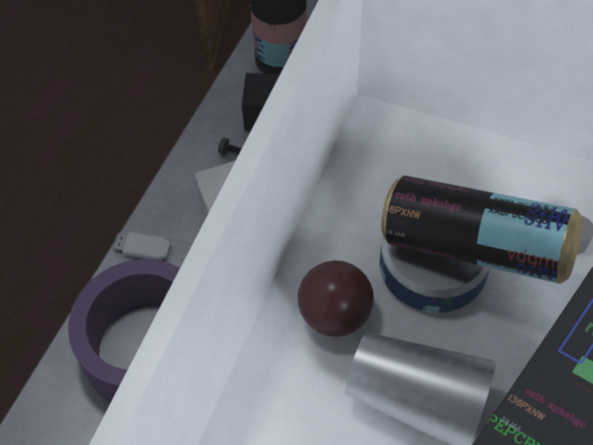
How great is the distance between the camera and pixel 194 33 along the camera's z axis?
1.694 metres

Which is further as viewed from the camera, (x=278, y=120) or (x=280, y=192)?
(x=280, y=192)

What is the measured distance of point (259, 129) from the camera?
59.6cm

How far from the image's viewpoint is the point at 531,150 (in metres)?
0.788

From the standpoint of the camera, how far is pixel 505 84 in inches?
29.32

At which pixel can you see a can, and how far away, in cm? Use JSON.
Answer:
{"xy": [482, 228], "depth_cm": 63.4}

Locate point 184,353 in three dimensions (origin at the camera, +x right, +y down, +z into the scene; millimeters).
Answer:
(-67, 79, 556)

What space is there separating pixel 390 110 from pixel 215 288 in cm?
30.6

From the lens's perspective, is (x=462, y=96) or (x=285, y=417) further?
(x=462, y=96)

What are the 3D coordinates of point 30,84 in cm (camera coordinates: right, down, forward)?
(-47.2, -24.6, 163.7)

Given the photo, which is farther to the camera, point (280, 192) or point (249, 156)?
point (280, 192)

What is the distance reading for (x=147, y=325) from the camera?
711mm

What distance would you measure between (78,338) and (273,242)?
157 millimetres

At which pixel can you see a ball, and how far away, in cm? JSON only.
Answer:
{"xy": [335, 298], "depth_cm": 65.7}

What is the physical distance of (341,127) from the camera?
80.3 centimetres

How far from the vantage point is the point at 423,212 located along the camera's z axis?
0.651m

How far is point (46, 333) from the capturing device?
1.380 metres

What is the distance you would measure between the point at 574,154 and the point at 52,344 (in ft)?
1.495

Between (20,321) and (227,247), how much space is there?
909 mm
